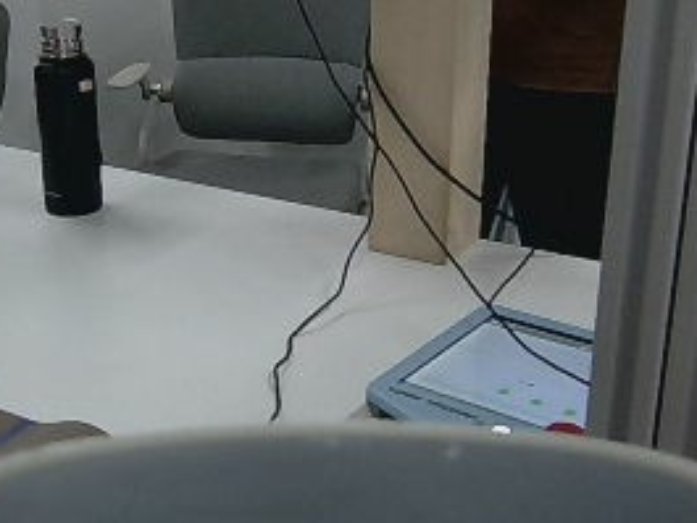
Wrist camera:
### Need depth of pixel x=385, y=95 from the camera. Answer in a sentence.
The photo places pixel x=385, y=95 at a depth of 1.27 metres.

### For this image, determine the depth of pixel x=590, y=513. Answer in a sentence.
Looking through the camera, pixel x=590, y=513 is about 0.15 metres away.

### Which is nearer to us in this shot, pixel x=235, y=30 or pixel x=416, y=40? Answer in a sentence.
The nearer to the camera, of pixel x=235, y=30 and pixel x=416, y=40, is pixel x=416, y=40.

### Depth estimate for pixel x=24, y=172, please. Answer in a sentence.
The estimated depth of pixel x=24, y=172 from the camera is 1.57 metres.

### Where along the depth axis is pixel x=385, y=466, counting from the camera? Answer in a sentence.
Relative to the camera, pixel x=385, y=466 sits at a depth of 0.16 metres.

### Depth of pixel x=466, y=474 from the viewer? Answer in a sentence.
The distance between the lens and pixel x=466, y=474 is 0.16 metres.

